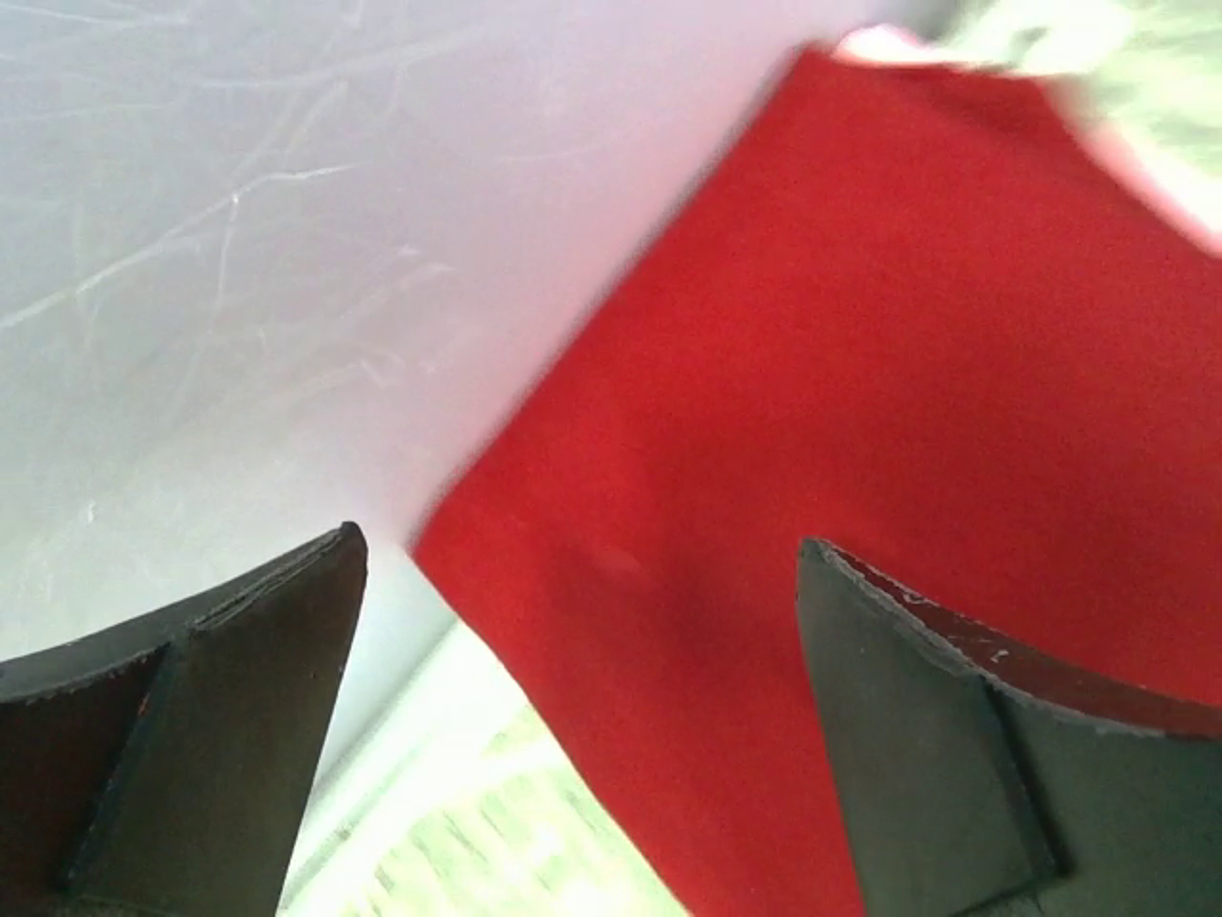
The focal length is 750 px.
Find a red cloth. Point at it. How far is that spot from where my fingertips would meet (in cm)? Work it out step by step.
Where the fingertips would meet: at (578, 552), depth ≈ 14.9 cm
Red cloth: at (909, 342), depth ≈ 18.6 cm
Forward = object depth - fingertip depth = 18.6 - 14.9 = 3.7 cm
Right of the fingertips ≈ 8.1 cm
Down from the fingertips ≈ -4.8 cm
Total distance = √(forward² + right² + down²) = √(3.7² + 8.1² + (-4.8)²) = 10.1 cm
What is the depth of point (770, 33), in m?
0.202
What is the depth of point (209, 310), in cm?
14.2
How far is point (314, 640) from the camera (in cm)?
12.4
